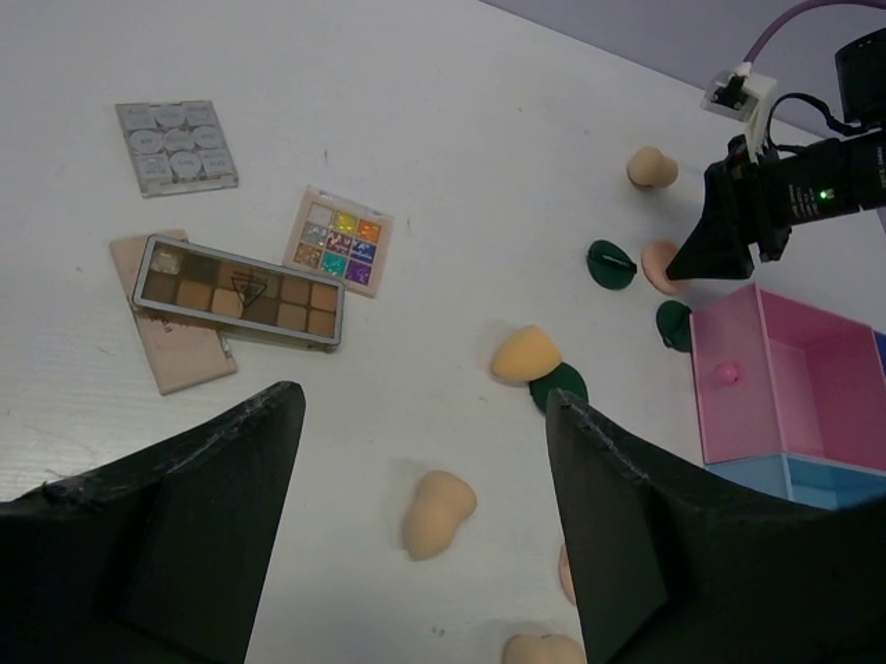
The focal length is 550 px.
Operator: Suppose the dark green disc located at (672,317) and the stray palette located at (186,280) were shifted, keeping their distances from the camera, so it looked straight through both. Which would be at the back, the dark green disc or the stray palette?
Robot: the dark green disc
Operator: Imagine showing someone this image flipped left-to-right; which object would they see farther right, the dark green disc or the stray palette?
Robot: the stray palette
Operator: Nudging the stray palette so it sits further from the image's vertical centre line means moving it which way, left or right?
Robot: left
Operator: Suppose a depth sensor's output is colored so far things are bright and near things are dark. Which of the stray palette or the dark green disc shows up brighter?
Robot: the dark green disc
